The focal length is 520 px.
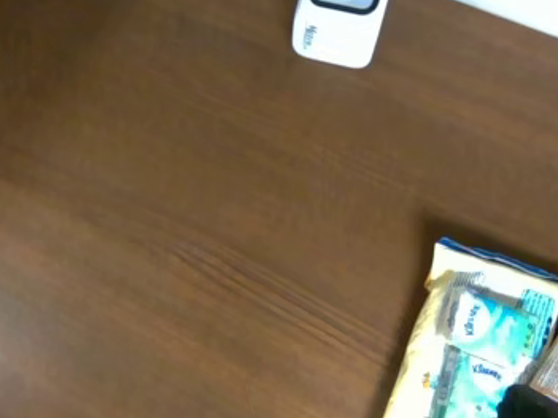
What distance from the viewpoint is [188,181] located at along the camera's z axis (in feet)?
1.837

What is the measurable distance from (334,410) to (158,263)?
22.8 centimetres

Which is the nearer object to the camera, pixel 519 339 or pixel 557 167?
pixel 519 339

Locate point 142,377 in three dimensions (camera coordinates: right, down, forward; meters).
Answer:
(-0.136, 0.167, 0.497)

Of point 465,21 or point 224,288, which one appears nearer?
point 224,288

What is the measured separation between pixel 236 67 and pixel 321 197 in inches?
7.36

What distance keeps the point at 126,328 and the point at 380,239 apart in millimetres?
276

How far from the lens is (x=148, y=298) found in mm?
521

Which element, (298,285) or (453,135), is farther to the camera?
(453,135)

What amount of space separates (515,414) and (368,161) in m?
0.486

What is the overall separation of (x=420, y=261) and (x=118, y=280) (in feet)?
1.020

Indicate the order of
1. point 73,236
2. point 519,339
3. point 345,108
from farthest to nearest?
point 345,108, point 73,236, point 519,339

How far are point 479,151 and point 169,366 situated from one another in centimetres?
39.4

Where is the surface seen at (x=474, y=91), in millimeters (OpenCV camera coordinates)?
(216, -130, 592)

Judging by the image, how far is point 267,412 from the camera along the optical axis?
0.488m

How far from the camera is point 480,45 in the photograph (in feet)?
2.001

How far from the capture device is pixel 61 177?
0.562m

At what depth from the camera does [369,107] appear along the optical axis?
0.587m

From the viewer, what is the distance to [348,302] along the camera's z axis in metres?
0.520

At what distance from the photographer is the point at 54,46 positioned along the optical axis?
0.614 metres

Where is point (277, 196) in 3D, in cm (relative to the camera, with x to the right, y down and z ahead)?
(-0.3, -1.3, 55.4)

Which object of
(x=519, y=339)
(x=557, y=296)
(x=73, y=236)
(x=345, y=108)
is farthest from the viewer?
(x=345, y=108)

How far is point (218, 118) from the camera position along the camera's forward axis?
0.584 m
